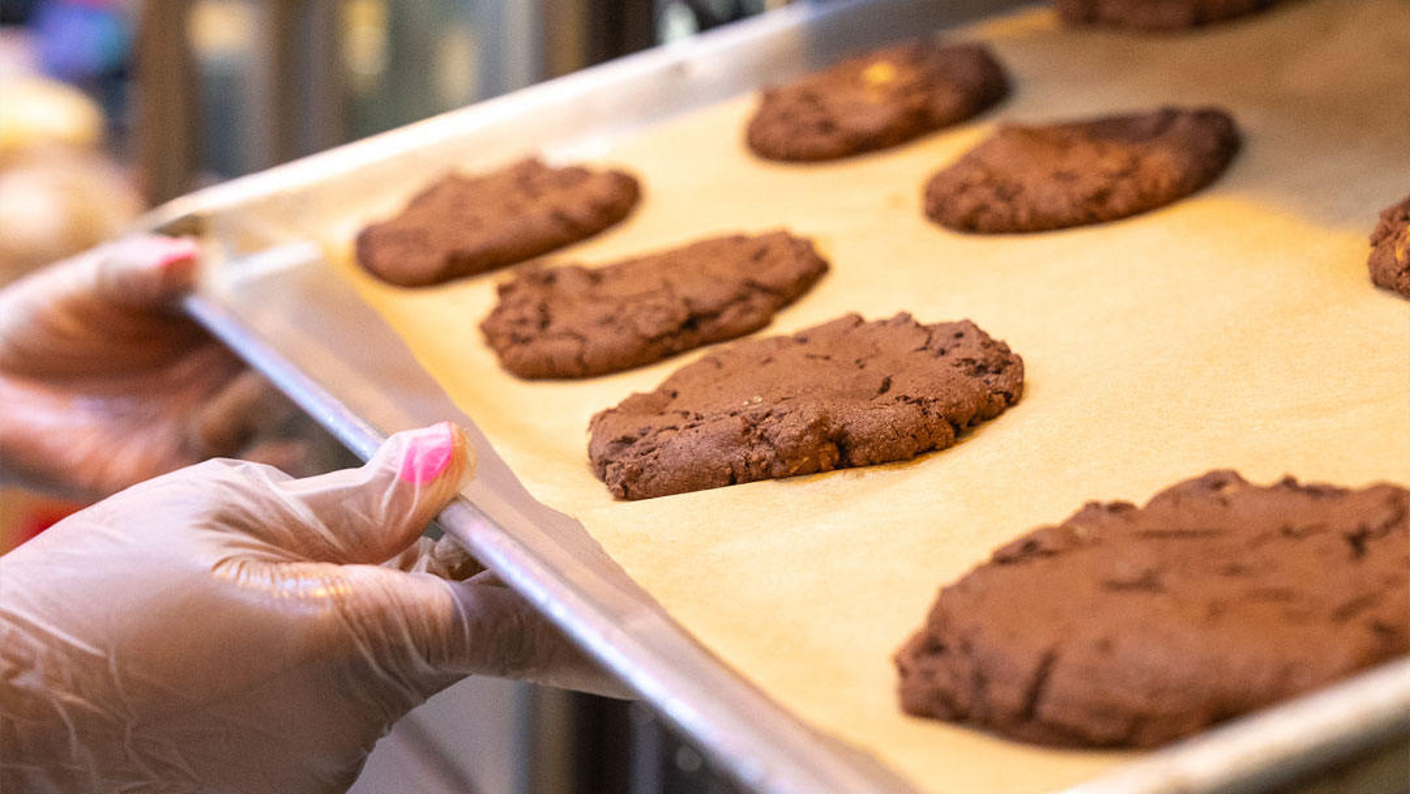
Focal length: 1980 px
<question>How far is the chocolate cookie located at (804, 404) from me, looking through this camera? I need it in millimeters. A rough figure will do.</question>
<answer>443 millimetres</answer>
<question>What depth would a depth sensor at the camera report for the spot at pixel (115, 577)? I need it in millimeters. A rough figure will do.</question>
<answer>405 millimetres</answer>
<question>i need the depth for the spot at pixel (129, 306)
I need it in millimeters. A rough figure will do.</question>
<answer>595 millimetres</answer>
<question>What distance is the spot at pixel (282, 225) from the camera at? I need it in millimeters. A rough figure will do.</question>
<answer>628 millimetres</answer>
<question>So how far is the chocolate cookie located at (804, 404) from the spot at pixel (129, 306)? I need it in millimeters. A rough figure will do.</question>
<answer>249 millimetres</answer>
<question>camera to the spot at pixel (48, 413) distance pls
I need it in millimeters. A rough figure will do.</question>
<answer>639 millimetres</answer>
